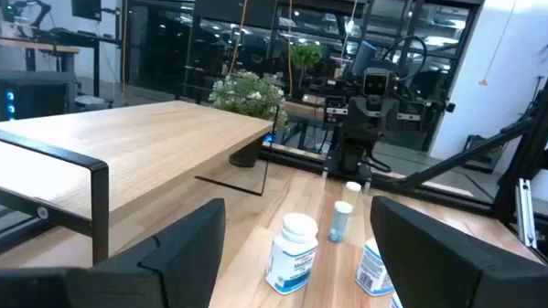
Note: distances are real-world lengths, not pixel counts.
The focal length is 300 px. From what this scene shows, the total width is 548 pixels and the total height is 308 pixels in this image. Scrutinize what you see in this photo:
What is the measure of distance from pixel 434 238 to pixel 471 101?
519.1 centimetres

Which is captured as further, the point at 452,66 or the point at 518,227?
the point at 452,66

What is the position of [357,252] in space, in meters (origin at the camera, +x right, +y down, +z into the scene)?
(0.126, 0.150, 0.446)

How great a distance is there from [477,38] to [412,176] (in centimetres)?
452.3

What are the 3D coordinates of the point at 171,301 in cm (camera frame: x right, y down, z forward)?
(-2.2, 3.1, 6.2)

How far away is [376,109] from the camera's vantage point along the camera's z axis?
56.3cm

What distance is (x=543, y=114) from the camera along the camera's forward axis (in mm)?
631

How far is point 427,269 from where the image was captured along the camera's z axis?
7.4 cm

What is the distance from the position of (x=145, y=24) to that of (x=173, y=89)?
96.1 cm

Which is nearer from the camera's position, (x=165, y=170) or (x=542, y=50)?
(x=165, y=170)

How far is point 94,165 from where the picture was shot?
15.5cm

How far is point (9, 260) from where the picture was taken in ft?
1.026

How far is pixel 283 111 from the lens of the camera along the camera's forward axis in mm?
672

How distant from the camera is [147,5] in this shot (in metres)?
4.100

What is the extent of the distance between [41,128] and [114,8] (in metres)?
4.338

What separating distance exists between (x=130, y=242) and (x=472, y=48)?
5111 mm

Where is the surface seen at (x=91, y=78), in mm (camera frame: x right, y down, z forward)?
(-2327, -969, 3747)

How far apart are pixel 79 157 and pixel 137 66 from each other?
4.720 m

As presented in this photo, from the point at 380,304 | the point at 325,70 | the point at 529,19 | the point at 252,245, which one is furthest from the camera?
the point at 529,19

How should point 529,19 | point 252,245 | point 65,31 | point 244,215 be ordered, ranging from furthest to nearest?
point 529,19
point 65,31
point 244,215
point 252,245

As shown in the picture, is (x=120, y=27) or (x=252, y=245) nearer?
(x=252, y=245)

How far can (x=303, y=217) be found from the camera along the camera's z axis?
34.3 centimetres

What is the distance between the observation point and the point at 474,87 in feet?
14.050
